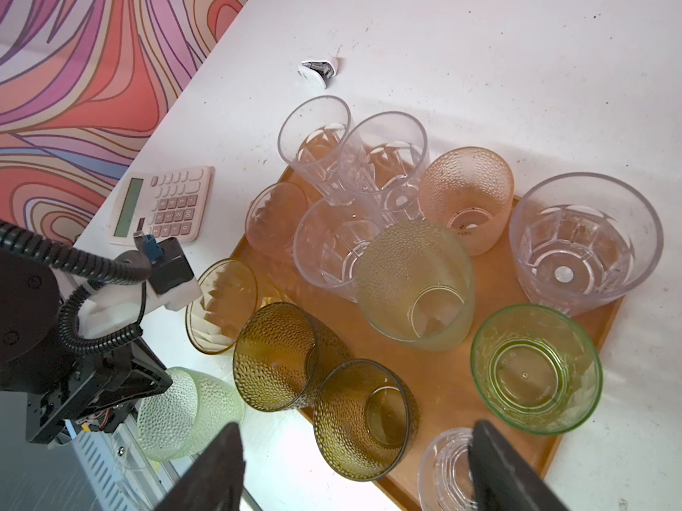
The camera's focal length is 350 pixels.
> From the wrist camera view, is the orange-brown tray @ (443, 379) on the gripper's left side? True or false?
False
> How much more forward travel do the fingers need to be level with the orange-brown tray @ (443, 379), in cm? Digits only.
15.9
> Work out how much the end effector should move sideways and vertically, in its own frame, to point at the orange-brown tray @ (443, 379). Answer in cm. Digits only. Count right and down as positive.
[8.5, 15.2]
